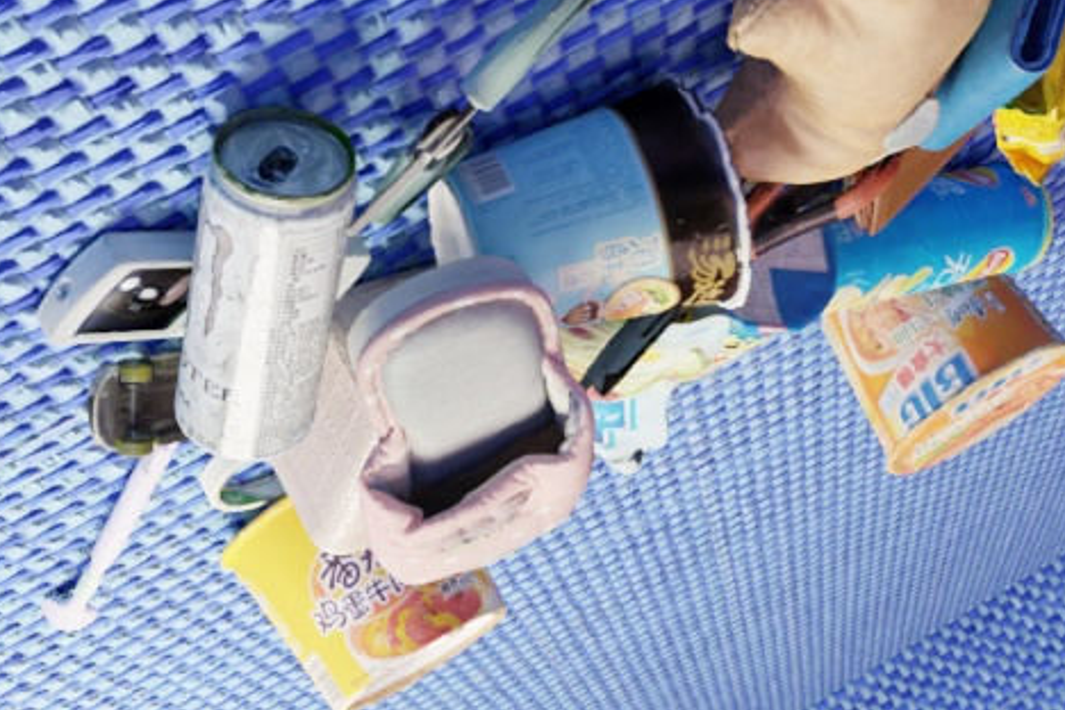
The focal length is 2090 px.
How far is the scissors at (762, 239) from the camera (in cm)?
100.2
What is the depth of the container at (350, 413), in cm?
100.3
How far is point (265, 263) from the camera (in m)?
0.797
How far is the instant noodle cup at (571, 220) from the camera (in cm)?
92.9
